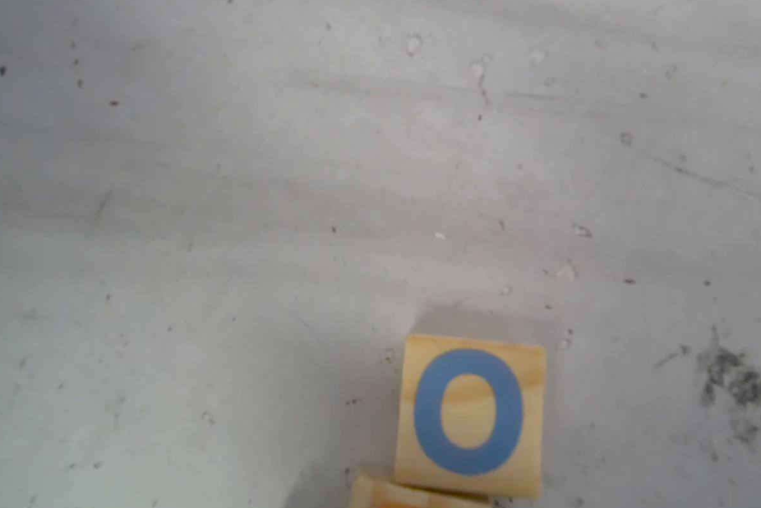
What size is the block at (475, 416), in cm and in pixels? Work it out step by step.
Actual size ≈ 3.0 cm
Opposite edges: (400, 410), (542, 422)
Size in pixels = sqrt((542 - 400)^2 + (422 - 410)^2) = 143 px
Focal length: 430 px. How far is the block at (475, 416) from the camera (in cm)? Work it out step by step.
Depth = focal length * actual size / size in pixels = 430 * 3.0 / 143 = 9.0 cm
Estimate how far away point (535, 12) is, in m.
0.12
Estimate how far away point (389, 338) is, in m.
0.11
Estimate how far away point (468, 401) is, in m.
0.09
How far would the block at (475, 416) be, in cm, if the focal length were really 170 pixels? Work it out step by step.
Depth = focal length * actual size / size in pixels = 170 * 3.0 / 143 = 3.6 cm
